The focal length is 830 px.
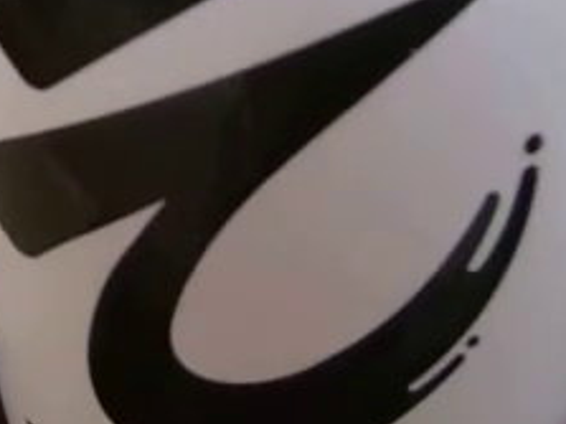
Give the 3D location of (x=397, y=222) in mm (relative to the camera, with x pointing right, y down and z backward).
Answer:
(8, 1, -59)

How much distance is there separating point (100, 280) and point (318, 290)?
17 millimetres

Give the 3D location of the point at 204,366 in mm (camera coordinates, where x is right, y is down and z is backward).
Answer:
(-6, 12, -64)

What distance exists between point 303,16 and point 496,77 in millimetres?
13

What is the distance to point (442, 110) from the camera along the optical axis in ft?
0.184

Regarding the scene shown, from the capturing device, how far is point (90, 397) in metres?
0.068

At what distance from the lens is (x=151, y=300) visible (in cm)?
6.2

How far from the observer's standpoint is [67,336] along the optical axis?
6.6cm

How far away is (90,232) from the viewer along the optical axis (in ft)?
0.199

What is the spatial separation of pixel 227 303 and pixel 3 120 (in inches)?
0.83

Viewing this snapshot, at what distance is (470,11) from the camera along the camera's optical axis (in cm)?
5.3

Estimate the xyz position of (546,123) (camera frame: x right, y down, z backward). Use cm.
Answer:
(1.8, -0.6, -5.8)

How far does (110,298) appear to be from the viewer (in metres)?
0.063

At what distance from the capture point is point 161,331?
0.207ft

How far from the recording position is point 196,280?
0.061 meters
